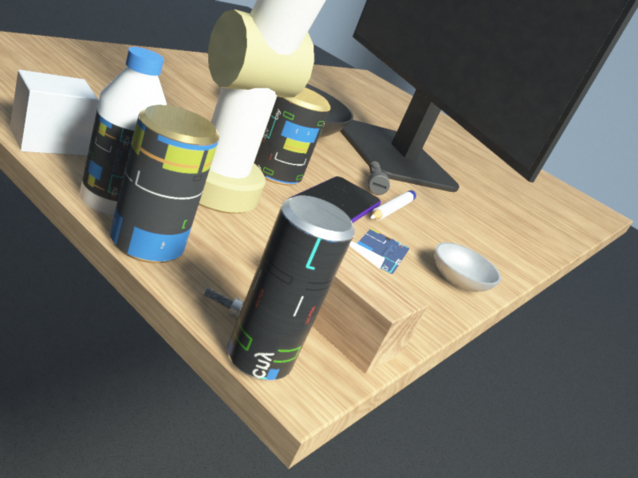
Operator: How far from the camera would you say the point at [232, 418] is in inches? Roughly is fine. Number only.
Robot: 59
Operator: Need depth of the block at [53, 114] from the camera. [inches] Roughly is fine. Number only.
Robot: 23
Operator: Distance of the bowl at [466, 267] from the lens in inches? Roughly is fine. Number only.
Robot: 29
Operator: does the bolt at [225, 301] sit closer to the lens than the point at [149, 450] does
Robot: Yes.
